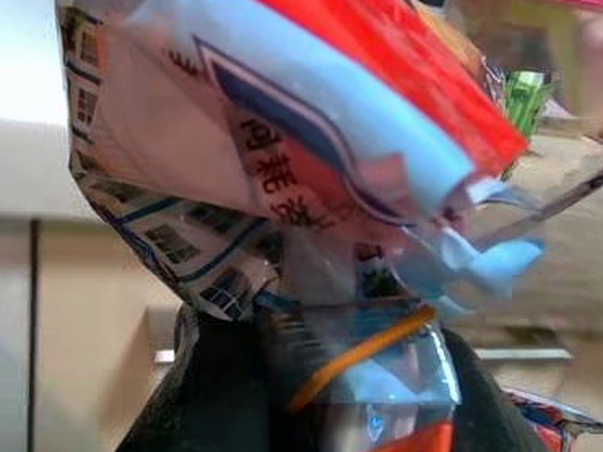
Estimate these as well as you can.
When you look at this picture and think about how far things are from the camera, which would you say is nearer, the spot at pixel (x=428, y=332) or the spot at pixel (x=86, y=436)?
The spot at pixel (x=428, y=332).
how far away is the spot at pixel (x=86, y=436) from the spot at pixel (x=231, y=399)
271 mm.
Depth to the spot at pixel (x=399, y=373), please.
64 mm.
please estimate depth for the spot at pixel (x=231, y=399)
64 mm.
